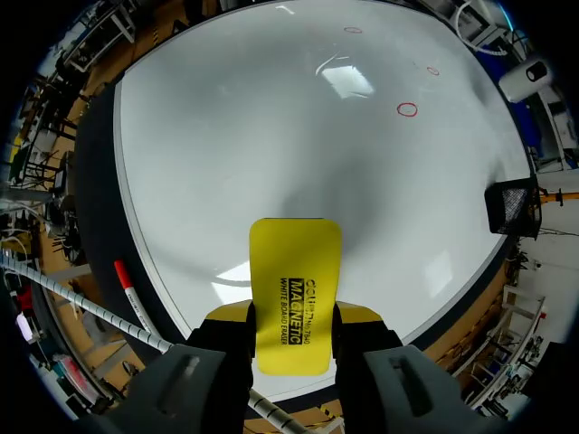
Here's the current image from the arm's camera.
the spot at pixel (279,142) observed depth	168mm
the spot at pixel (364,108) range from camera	171mm
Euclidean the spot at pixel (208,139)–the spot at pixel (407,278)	255mm
